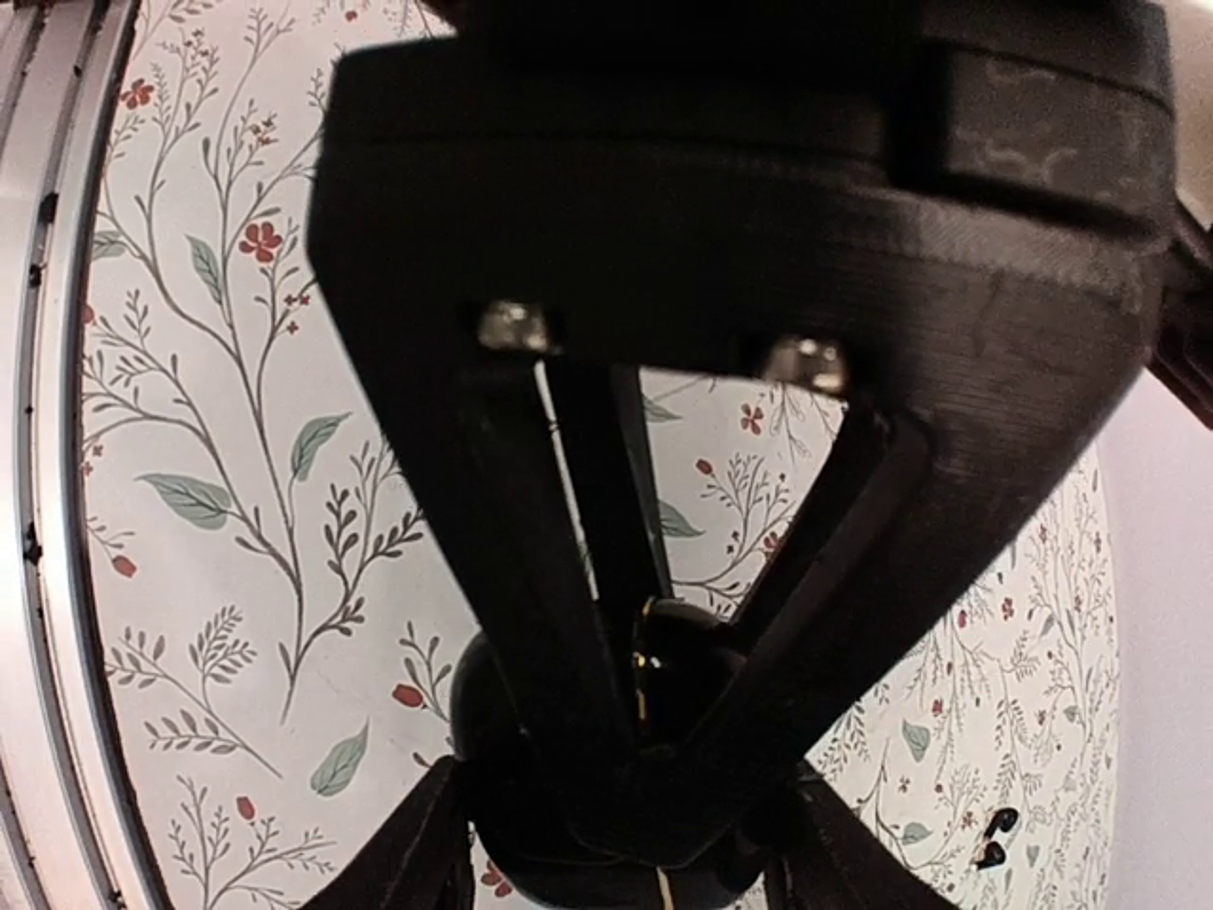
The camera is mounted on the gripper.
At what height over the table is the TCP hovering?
Around 5.0 inches
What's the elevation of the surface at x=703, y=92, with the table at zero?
Around 7.6 inches
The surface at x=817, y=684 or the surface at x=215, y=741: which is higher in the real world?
The surface at x=817, y=684
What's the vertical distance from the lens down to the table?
Around 8.6 inches
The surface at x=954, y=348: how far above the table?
Around 7.7 inches
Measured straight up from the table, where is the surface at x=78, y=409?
Around 0.0 inches
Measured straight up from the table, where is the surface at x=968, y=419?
Around 7.7 inches
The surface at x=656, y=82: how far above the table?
Around 7.5 inches
